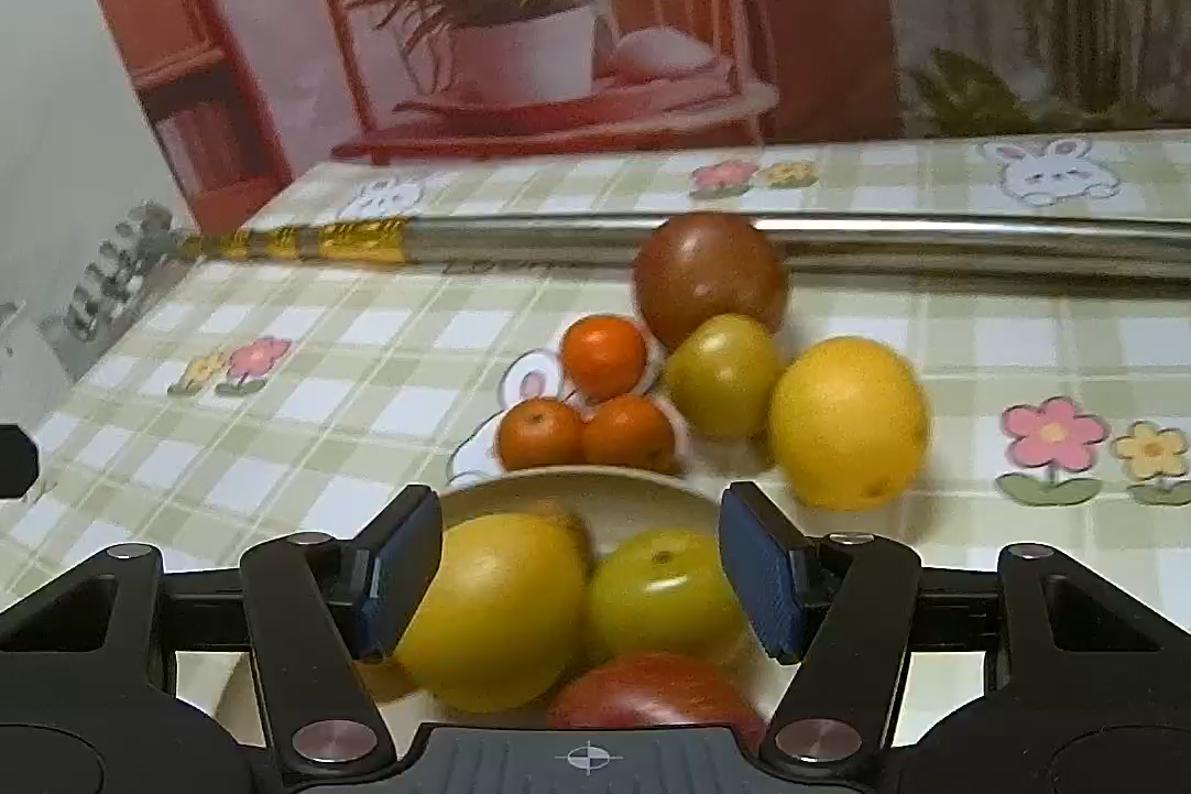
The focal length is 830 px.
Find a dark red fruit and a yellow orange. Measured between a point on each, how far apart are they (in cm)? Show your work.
Dark red fruit: pixel (708, 279), depth ≈ 32.1 cm
Yellow orange: pixel (849, 422), depth ≈ 24.4 cm
Difference in the image plane ≈ 5.7 cm
Depth difference = 32.1 - 24.4 = 7.7 cm
Total distance = √(difference in the image plane² + depth difference²) = √(5.7² + 7.7²) = 9.6 cm
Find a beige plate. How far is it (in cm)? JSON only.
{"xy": [618, 493], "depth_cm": 27.1}
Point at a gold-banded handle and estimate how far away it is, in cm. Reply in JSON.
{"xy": [365, 241], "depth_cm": 50.0}
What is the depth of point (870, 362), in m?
0.254
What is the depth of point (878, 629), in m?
0.073
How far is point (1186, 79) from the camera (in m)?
0.533
